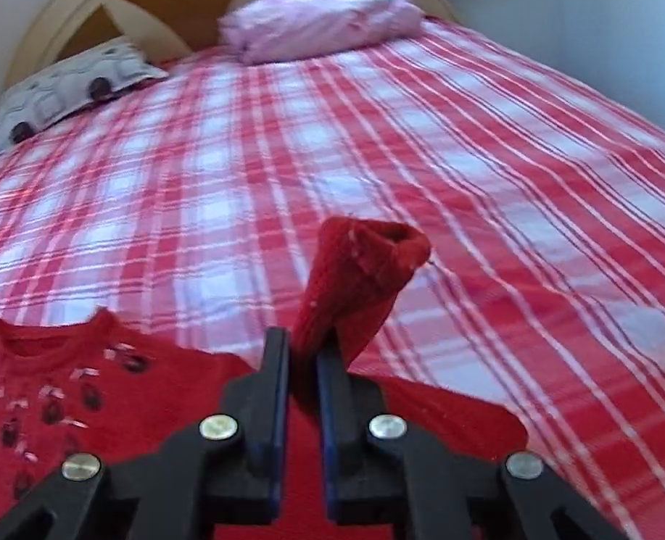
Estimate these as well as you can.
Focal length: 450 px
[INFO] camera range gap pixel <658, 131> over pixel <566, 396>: 323 millimeters
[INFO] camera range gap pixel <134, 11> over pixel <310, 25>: 248 millimeters
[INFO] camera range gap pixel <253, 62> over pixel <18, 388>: 774 millimeters
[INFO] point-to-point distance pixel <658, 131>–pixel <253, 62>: 1007 millimeters
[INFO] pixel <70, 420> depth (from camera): 313 millimeters
